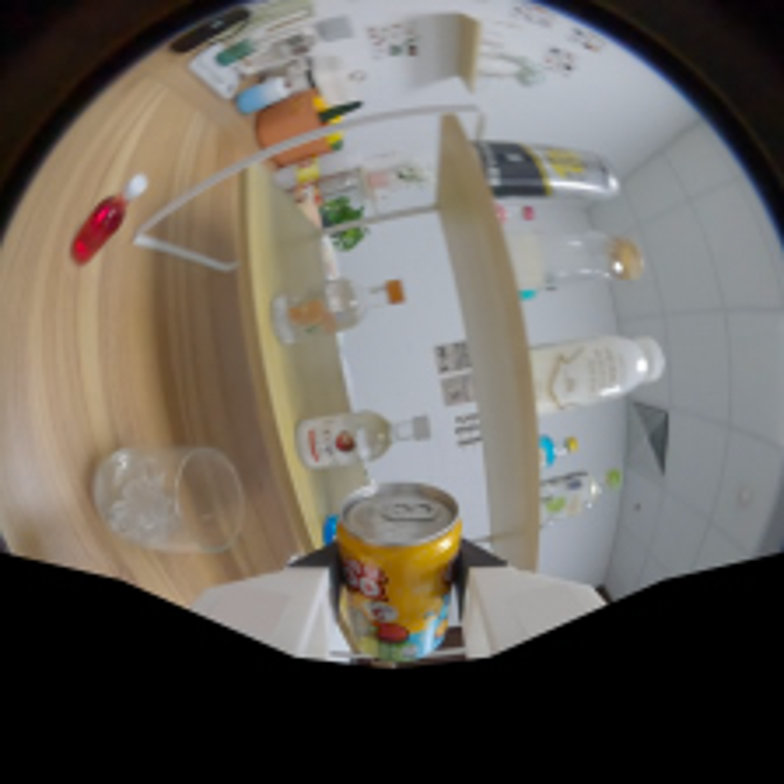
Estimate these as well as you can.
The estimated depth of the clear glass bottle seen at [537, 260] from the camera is 18.5 centimetres.
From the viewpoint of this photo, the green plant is 120.9 centimetres away.
